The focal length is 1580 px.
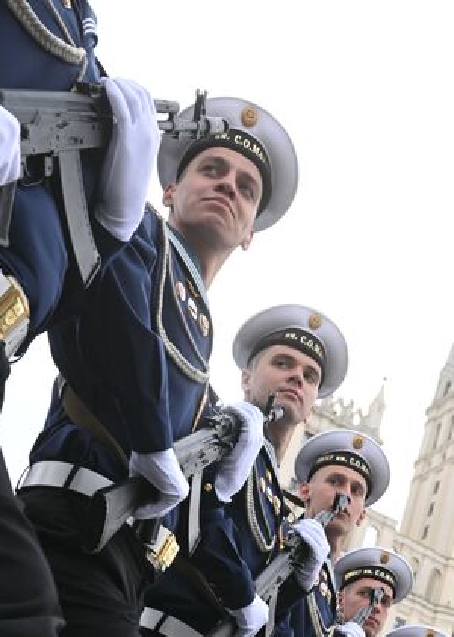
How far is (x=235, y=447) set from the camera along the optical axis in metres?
4.81

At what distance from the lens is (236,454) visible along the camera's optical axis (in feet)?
15.8

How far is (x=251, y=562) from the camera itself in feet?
17.7

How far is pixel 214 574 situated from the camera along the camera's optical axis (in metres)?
4.90

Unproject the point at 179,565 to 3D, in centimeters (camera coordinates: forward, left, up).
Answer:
(494, 15, -78)

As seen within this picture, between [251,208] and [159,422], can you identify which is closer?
[159,422]

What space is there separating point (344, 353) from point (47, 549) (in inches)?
124

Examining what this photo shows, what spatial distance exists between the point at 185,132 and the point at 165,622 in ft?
5.51

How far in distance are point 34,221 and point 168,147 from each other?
238 centimetres

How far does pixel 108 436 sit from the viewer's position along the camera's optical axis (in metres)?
4.07

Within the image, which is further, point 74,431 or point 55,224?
point 74,431

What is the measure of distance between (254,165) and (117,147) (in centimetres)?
216

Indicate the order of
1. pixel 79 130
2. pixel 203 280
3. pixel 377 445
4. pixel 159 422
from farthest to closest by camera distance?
pixel 377 445, pixel 203 280, pixel 159 422, pixel 79 130

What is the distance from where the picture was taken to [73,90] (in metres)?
3.19

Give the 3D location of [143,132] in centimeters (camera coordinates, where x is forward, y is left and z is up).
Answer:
(322, 17, 37)

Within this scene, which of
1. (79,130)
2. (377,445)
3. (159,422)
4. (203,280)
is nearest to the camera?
(79,130)

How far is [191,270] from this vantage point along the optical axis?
468cm

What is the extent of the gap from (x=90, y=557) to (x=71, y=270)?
919 millimetres

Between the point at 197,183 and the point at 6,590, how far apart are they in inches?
115

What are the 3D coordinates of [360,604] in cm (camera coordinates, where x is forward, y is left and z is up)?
(856, -73, -157)

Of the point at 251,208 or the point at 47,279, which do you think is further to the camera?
the point at 251,208

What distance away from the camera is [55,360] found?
153 inches

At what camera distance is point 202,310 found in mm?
4670
